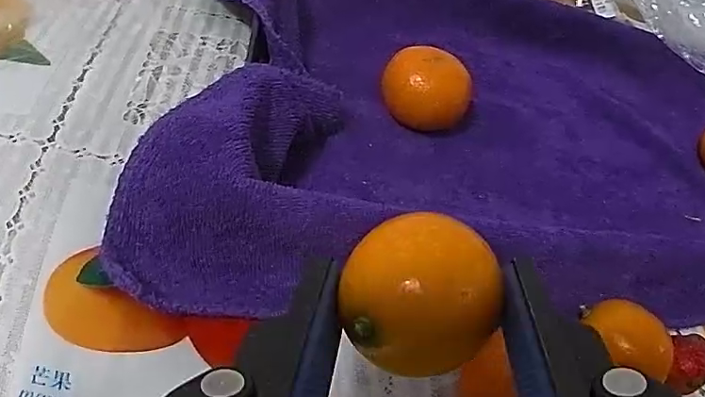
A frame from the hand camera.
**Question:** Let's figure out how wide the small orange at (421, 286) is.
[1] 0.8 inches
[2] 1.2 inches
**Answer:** [2] 1.2 inches

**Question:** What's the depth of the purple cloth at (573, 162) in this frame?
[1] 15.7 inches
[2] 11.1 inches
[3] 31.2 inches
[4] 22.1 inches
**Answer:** [2] 11.1 inches

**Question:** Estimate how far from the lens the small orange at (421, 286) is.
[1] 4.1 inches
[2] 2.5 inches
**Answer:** [1] 4.1 inches

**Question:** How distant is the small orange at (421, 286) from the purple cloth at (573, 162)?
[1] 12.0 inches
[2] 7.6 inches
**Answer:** [2] 7.6 inches

